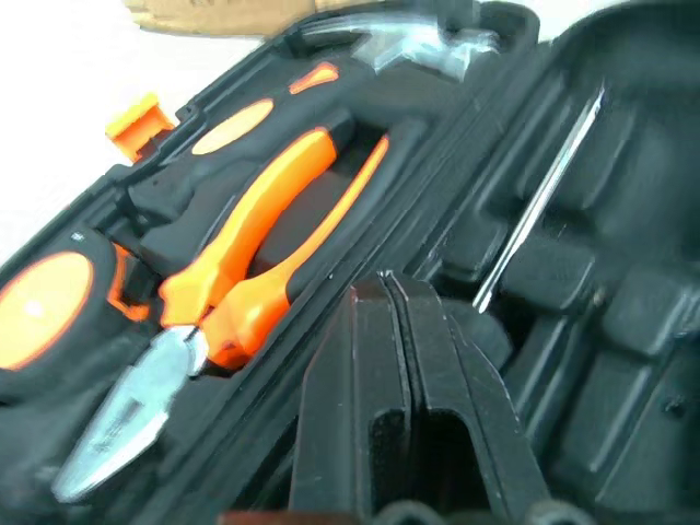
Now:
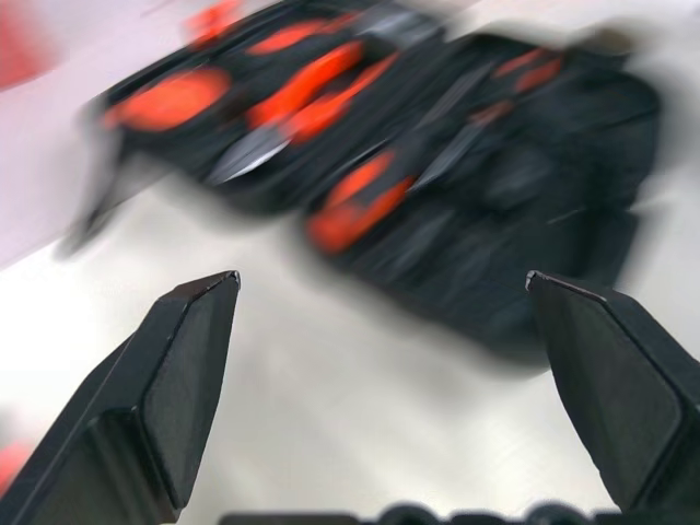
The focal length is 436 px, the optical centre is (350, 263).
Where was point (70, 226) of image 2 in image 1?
out of view
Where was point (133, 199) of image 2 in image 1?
out of view
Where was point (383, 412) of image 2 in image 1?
out of view
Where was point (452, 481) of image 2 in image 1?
out of view
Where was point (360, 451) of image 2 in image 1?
out of view
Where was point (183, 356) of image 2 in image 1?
on the gripper
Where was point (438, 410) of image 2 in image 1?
out of view
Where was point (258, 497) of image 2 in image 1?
out of view
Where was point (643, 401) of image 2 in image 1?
on the gripper
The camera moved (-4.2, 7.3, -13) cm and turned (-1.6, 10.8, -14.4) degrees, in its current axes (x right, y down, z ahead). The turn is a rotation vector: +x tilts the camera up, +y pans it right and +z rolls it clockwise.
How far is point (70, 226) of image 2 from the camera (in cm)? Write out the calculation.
Match in image 1: out of view, so can't triangulate
Depth: about 20.2 cm
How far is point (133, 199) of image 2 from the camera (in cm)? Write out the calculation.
Match in image 1: out of view, so can't triangulate
Depth: about 20.9 cm
